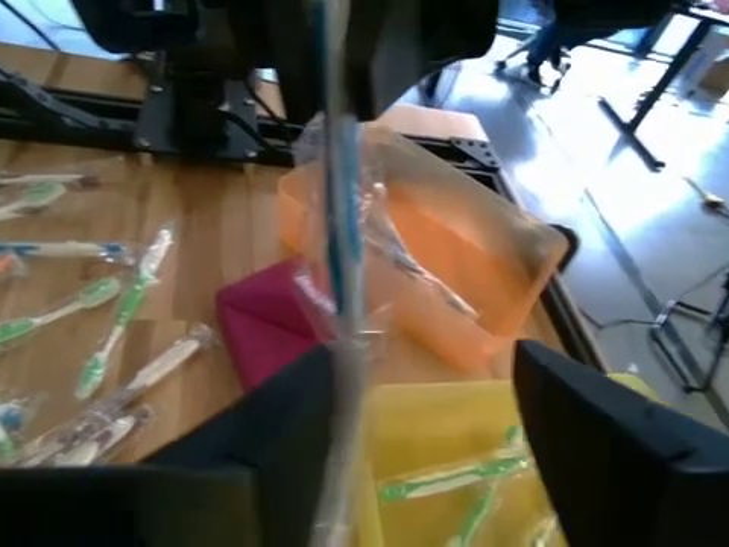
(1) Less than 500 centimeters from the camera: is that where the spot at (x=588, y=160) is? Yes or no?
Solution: yes
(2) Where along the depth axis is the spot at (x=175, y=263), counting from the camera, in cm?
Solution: about 45.1 centimeters
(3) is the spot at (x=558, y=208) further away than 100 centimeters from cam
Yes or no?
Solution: yes
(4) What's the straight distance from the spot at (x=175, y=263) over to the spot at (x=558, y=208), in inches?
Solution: about 84.1 inches
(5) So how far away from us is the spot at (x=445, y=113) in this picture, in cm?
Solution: about 75.0 centimeters
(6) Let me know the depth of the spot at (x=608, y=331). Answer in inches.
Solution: about 70.2 inches
